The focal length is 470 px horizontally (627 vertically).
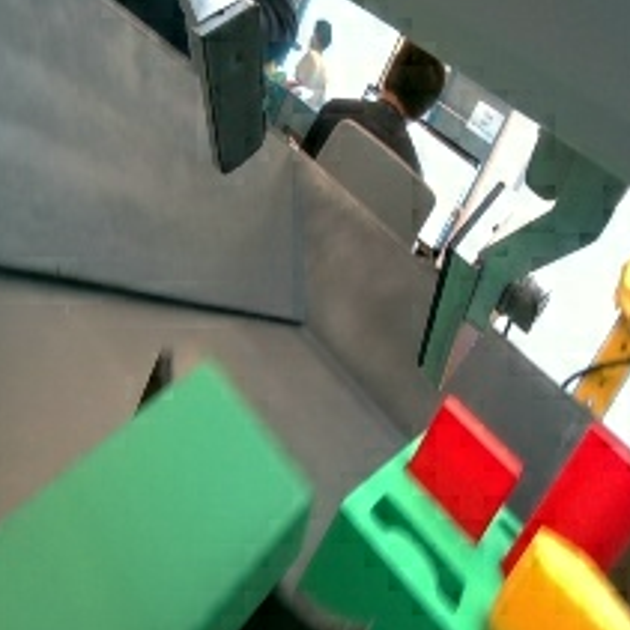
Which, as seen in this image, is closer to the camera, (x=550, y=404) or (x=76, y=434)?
(x=76, y=434)

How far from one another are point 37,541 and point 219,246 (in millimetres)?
400

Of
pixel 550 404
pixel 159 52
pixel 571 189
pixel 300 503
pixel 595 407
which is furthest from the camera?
pixel 595 407

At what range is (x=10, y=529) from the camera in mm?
132

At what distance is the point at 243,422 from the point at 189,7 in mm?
99

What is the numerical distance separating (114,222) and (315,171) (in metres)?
0.352

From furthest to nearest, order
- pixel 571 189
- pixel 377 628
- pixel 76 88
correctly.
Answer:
pixel 76 88 > pixel 377 628 > pixel 571 189

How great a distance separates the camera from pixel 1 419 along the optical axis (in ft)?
0.745

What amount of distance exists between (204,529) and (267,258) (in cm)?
47.0

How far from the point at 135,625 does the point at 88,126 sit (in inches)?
13.79

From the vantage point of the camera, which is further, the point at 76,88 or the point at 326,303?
the point at 326,303

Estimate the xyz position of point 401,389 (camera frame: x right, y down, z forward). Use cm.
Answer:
(11.1, 7.2, 60.0)

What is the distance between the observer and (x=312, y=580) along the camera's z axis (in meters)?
0.268

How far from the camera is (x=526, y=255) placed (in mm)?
102

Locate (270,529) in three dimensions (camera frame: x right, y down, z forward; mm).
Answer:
(-14, 50, 143)

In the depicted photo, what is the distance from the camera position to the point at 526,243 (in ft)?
0.329

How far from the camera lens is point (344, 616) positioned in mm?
259

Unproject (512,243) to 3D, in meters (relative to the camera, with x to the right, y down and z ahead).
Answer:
(0.043, -0.012, 0.103)

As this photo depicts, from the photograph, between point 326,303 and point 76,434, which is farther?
point 326,303

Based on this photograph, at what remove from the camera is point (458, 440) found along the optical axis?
338 mm

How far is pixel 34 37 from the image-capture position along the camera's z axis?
35.8 cm

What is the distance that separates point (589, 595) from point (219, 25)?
0.829 feet

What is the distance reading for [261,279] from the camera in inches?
22.68
